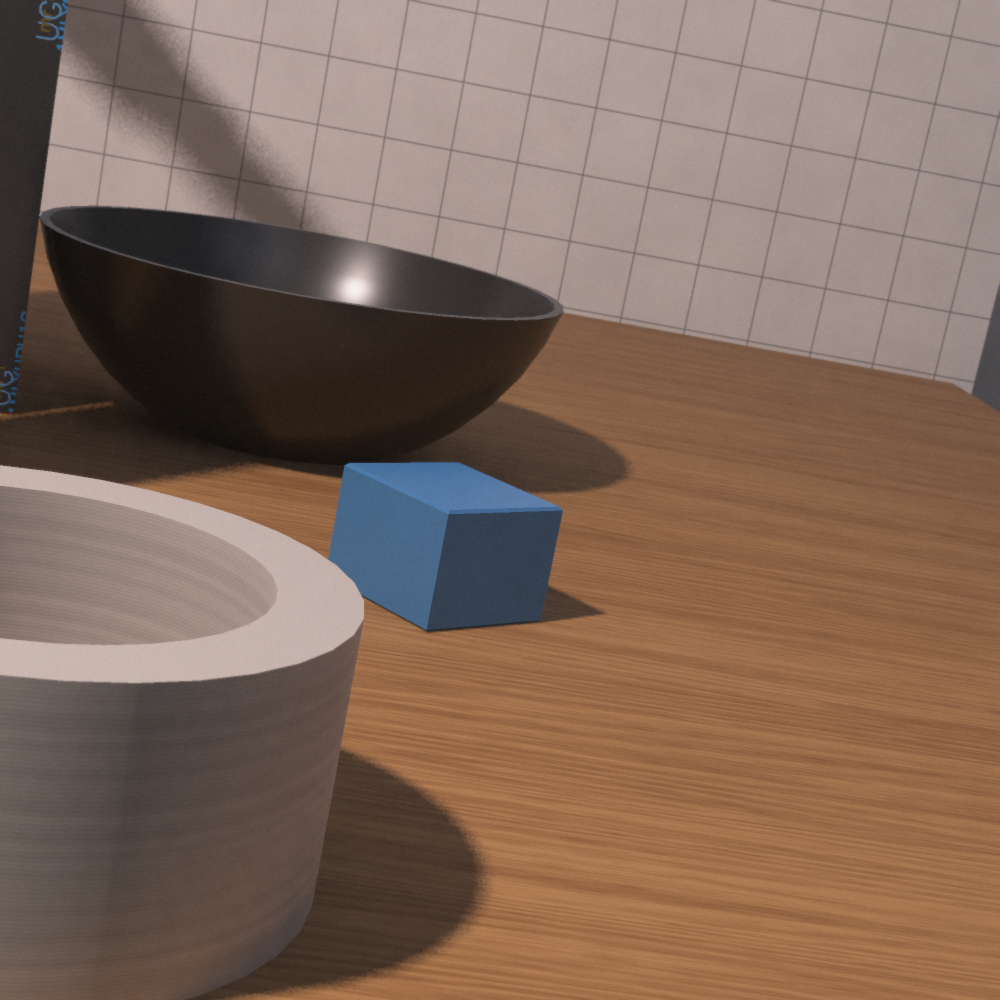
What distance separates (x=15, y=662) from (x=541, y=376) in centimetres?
60.2

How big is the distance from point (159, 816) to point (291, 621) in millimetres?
39

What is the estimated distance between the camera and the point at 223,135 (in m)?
1.024

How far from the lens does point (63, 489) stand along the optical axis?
321 mm

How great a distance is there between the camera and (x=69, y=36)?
3.301 ft

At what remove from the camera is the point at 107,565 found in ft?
1.053

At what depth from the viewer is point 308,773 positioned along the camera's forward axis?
0.886 feet

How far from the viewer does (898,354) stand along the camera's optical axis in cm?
107.6

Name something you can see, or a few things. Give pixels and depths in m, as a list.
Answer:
- block (444, 544): 0.436 m

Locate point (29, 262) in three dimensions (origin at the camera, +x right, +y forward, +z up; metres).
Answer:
(-0.141, 0.561, 0.071)

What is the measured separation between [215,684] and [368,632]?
7.34 inches

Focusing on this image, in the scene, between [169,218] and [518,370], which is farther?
[169,218]

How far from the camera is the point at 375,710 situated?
0.384 metres

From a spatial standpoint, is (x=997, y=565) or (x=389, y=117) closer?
(x=997, y=565)

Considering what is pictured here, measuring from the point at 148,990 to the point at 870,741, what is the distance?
21.6cm

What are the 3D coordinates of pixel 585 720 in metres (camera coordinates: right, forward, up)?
(0.018, 0.403, -0.047)

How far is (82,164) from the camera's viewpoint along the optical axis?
40.27 inches

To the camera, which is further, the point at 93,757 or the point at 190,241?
the point at 190,241
